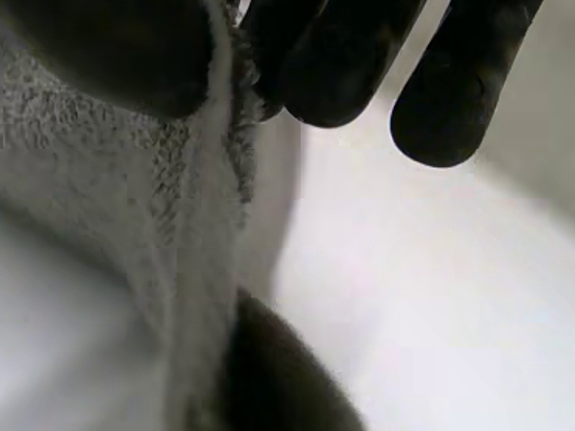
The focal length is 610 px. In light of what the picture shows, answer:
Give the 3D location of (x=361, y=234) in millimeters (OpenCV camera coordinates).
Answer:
(53, 13, 446)

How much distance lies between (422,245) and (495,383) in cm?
11.8

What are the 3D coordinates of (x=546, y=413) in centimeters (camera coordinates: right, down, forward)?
(15.5, 11.8, 38.7)

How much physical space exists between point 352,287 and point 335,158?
0.441ft

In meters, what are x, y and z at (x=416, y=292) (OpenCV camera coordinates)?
(0.086, 0.051, 0.424)

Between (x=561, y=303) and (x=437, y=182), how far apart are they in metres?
0.140

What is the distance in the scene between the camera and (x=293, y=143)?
48.0 centimetres

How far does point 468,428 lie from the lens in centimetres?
35.1

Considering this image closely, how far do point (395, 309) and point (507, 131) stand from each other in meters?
0.320

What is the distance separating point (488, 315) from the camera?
0.439 m

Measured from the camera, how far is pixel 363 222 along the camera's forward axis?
0.457 metres

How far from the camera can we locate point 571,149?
621 millimetres

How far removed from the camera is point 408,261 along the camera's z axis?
1.468ft

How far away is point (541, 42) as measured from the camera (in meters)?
0.597

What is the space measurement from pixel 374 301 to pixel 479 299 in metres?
0.096

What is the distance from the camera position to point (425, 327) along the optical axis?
398mm

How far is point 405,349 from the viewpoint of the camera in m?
0.375
